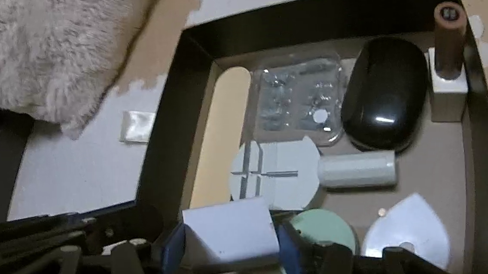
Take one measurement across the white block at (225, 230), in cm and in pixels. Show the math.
Actual span ≈ 3.0 cm
Endpoints: (221, 204), (233, 270)
Apparent span = sqrt((233 - 221)^2 + (270 - 204)^2) = 67 px
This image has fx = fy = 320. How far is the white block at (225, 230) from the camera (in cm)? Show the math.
Distance from the camera = focal length * actual span / apparent span = 320 * 3.0 / 67 = 14.3 cm
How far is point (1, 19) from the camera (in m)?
0.27
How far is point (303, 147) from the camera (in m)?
0.20
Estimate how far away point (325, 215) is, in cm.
18.4
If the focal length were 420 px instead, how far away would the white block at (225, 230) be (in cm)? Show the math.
Distance from the camera = focal length * actual span / apparent span = 420 * 3.0 / 67 = 18.8 cm
